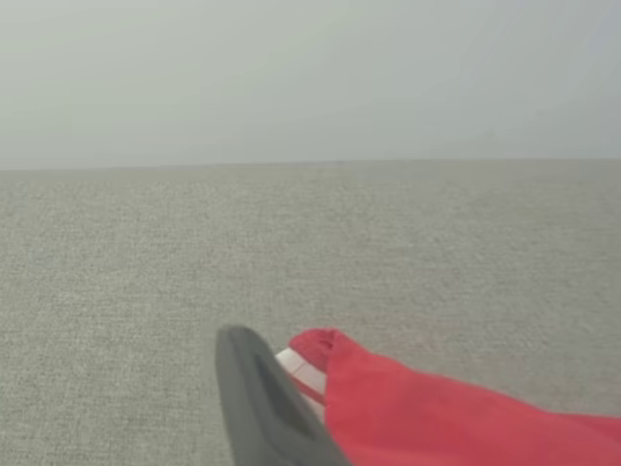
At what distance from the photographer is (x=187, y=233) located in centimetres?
37.5

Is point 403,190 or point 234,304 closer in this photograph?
point 234,304

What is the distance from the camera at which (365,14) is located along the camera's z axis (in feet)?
2.11

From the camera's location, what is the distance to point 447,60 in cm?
67.4

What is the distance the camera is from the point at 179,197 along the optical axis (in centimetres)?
43.0

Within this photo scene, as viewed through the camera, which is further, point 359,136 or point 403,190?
point 359,136

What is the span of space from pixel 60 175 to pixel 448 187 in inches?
10.32

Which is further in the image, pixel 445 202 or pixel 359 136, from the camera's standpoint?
pixel 359 136

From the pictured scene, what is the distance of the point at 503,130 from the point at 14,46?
476 millimetres

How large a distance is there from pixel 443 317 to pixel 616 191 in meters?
0.19

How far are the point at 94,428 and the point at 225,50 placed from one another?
470mm

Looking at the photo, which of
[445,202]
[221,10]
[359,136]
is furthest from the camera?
[359,136]

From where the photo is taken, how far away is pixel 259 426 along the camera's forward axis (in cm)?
8.4

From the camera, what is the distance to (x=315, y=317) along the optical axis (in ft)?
1.01

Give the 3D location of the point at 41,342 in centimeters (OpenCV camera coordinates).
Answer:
(-11.7, 4.8, 27.5)

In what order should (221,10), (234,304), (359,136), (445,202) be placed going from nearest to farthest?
(234,304) → (445,202) → (221,10) → (359,136)

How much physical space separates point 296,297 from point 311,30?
0.39 metres

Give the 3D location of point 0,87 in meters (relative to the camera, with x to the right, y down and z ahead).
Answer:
(-0.301, -0.150, 0.621)

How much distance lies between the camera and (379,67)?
66.8 cm

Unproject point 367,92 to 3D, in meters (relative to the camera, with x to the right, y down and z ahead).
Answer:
(0.049, -0.131, 0.678)

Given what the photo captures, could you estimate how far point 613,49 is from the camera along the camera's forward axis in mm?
691

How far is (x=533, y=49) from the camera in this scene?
0.68 meters

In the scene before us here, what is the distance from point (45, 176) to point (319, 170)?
0.20 m
